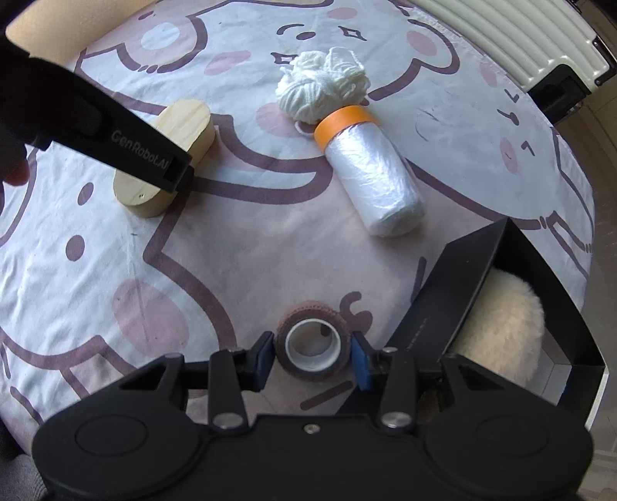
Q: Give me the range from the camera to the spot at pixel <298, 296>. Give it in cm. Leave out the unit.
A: 18.3
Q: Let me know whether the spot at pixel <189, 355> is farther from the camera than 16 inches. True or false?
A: False
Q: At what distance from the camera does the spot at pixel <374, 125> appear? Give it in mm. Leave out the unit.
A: 172
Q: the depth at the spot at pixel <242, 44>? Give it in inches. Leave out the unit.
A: 8.5
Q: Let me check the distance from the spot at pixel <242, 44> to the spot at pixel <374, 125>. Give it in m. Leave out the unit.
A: 0.174
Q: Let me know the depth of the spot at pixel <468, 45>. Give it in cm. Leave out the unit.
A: 26.5
